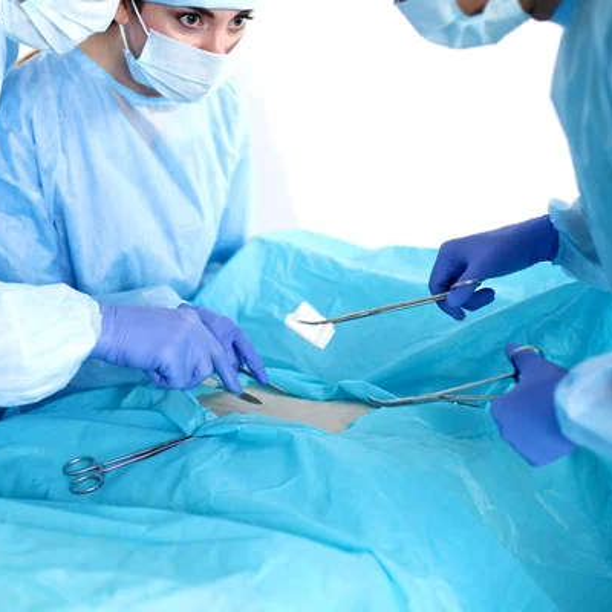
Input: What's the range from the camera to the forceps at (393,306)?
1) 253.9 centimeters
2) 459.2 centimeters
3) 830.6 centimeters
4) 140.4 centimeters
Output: 4
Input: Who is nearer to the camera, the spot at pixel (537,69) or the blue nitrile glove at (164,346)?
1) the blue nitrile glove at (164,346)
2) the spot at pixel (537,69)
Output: 1
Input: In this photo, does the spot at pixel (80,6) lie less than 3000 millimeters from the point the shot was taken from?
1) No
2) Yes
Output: 2
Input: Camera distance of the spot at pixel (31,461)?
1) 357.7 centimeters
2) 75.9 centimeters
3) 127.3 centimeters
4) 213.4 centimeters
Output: 3
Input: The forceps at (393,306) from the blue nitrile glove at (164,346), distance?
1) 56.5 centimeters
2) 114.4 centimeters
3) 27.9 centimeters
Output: 3
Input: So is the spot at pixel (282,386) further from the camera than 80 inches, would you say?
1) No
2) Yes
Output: 1
